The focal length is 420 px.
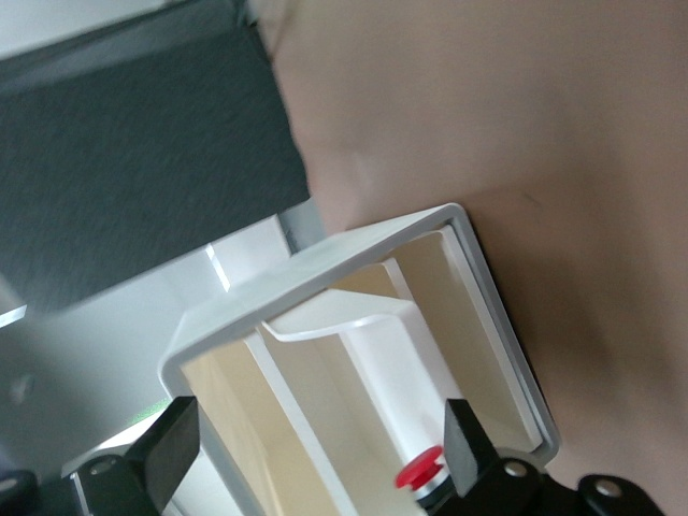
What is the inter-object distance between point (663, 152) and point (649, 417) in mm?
201

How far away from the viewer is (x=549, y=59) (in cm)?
25.0

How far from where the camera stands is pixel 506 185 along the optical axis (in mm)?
329

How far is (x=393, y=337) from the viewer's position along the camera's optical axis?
22.7 centimetres

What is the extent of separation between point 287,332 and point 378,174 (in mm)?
302

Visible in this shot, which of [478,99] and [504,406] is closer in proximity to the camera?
[478,99]

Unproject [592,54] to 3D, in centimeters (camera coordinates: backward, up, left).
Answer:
(-22.7, 11.5, -13.5)

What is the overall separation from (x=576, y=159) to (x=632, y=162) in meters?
0.035

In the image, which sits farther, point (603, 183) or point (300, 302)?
point (300, 302)

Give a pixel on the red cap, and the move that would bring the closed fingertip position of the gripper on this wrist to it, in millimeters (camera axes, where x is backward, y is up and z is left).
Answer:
(419, 471), offset (-98, -70, -56)

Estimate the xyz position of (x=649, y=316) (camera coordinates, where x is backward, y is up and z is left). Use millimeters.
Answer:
(-267, -35, -196)

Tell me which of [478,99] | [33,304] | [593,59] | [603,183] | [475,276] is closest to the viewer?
[593,59]

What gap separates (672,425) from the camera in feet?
0.949

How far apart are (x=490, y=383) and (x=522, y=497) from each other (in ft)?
1.199

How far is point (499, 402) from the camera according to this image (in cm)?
43.9

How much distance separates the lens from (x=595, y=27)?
0.221m

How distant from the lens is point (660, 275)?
9.81 inches

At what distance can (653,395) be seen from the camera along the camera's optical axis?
0.962 feet
